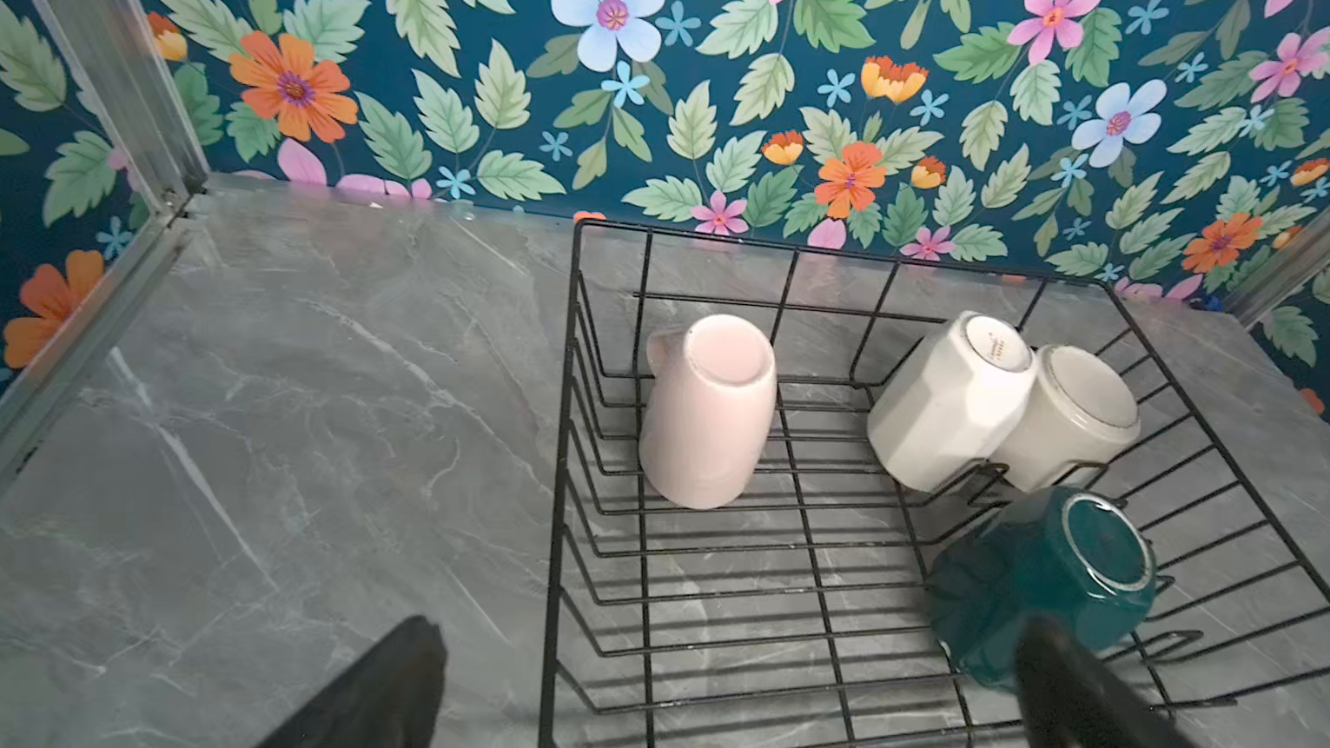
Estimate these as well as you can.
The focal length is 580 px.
- What would the white mug at column 953, row 400 measure tip to tip? [cm] Digits only.
= 12.7
- From where this photo was taken, how far away is the white mug at column 953, row 400? [cm] Digits only.
= 37.2
